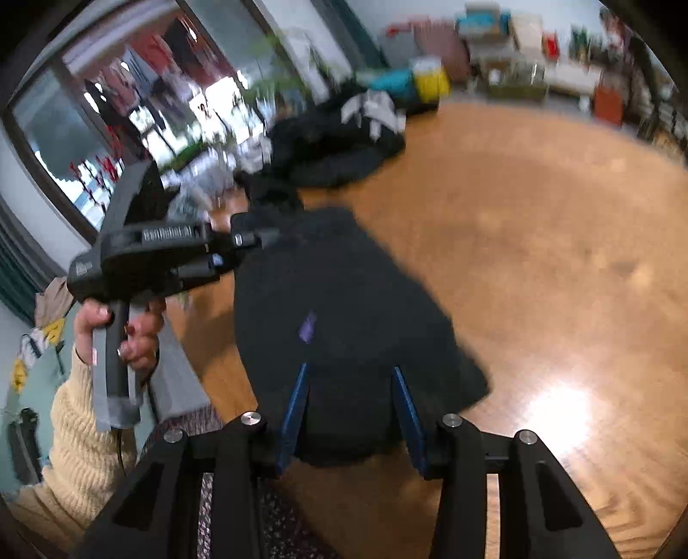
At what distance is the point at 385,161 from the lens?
0.355 m

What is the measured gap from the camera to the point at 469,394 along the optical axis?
0.134 meters

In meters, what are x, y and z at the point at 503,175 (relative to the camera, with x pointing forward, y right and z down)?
(0.240, 0.185, -0.142)

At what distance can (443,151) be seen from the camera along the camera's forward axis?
1.025 ft

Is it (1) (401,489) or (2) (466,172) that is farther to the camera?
(2) (466,172)

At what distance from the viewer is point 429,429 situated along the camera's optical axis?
0.072 meters

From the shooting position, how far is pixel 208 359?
0.876ft

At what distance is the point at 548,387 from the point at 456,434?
11.5cm

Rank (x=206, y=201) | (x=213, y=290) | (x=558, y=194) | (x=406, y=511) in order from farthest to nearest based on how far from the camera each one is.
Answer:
(x=206, y=201)
(x=213, y=290)
(x=558, y=194)
(x=406, y=511)

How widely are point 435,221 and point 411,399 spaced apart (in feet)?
0.674

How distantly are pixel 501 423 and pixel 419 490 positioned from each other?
0.065 meters

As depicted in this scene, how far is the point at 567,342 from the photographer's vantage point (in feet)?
0.424

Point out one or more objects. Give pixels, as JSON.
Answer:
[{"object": "window", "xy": [129, 108]}]

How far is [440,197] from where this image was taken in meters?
0.261

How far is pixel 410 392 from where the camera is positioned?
9.2 centimetres

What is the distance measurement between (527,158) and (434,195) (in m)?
0.152

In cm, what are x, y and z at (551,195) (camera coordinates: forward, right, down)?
(19.5, 21.8, -10.8)

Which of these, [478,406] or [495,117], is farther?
[495,117]
